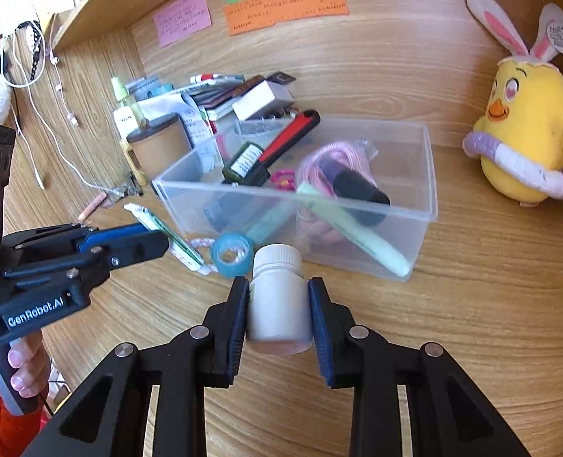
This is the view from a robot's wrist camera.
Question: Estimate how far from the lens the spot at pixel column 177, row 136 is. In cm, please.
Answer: 32.8 centimetres

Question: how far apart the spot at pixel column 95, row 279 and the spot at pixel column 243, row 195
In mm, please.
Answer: 123 millimetres

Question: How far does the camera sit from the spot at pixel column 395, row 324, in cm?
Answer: 15.8 centimetres

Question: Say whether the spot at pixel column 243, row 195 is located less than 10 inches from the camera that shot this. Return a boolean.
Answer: true

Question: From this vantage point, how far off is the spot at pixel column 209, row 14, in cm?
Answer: 31.2 centimetres

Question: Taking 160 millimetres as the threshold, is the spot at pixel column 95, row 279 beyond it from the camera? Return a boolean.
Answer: false

